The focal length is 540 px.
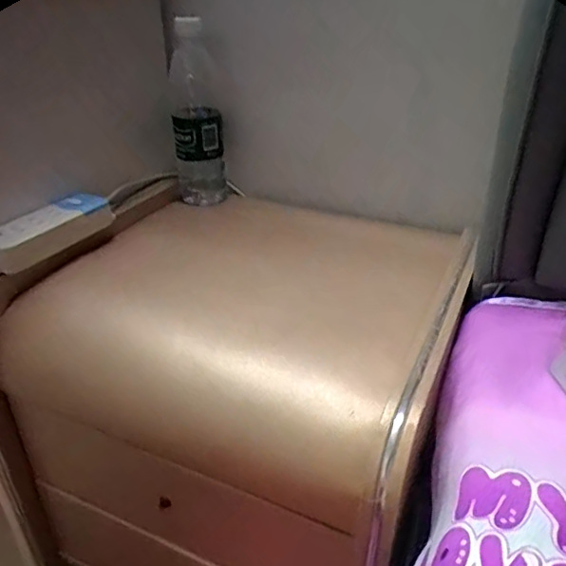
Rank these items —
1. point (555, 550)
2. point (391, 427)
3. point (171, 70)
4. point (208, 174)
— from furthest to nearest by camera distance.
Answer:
point (208, 174) → point (171, 70) → point (391, 427) → point (555, 550)

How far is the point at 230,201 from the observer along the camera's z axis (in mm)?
729

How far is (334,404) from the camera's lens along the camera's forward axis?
1.329 ft

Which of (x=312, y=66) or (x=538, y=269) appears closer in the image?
(x=538, y=269)

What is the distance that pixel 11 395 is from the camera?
536mm

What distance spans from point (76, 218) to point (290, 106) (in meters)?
0.307

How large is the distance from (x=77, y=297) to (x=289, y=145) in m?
0.337

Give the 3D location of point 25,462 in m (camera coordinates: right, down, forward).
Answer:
(-0.295, 0.204, 0.617)

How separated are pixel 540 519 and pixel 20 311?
47.3 cm

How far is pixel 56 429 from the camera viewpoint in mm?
549

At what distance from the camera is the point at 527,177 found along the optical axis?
0.428 meters

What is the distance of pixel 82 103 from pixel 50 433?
35.3 centimetres

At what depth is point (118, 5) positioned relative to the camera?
0.535 m

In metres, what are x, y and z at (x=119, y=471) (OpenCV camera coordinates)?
(-0.174, 0.200, 0.574)

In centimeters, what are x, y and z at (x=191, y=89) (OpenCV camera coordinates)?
(-11.1, -23.5, 65.6)

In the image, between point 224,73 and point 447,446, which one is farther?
point 224,73

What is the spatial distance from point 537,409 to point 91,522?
50.0 centimetres

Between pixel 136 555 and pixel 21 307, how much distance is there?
0.319 meters

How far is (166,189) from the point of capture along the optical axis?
0.701 m

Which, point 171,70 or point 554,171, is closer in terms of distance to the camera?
point 554,171

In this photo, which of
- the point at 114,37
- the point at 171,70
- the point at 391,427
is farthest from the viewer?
the point at 171,70

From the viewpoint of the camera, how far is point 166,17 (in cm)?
70.4

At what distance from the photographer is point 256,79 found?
26.05 inches
